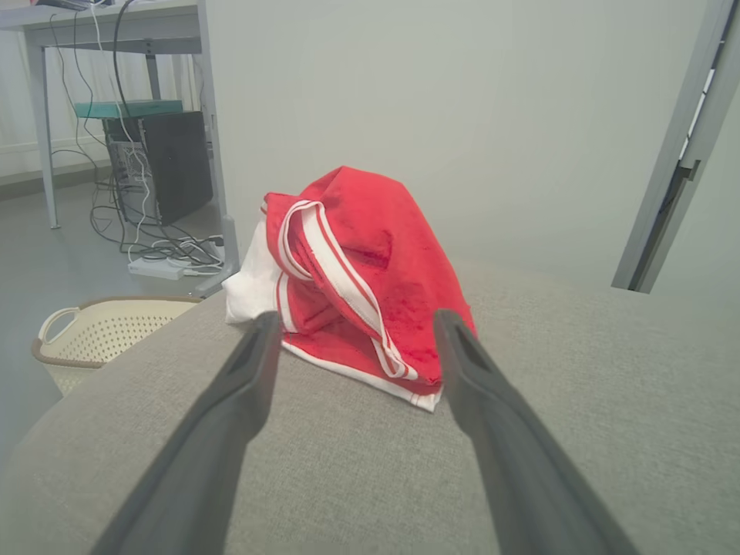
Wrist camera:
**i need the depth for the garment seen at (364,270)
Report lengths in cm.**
28.8

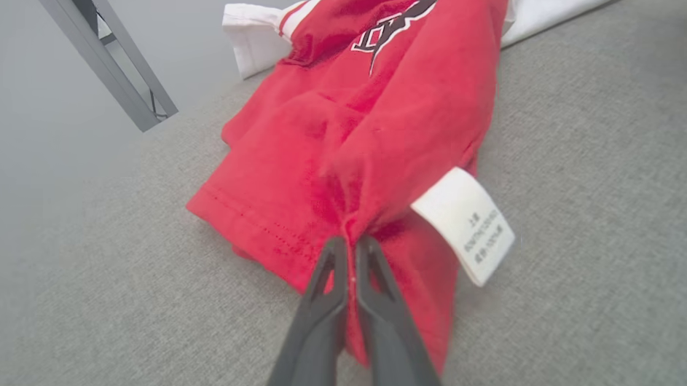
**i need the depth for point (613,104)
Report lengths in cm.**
18.5

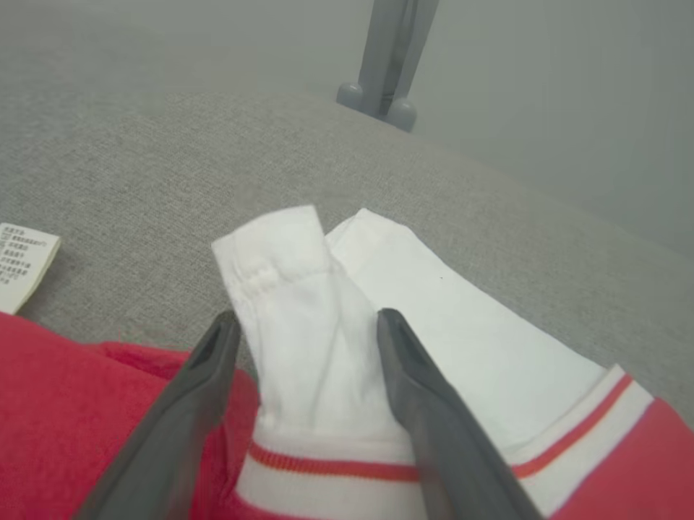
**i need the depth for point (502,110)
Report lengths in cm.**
43.8

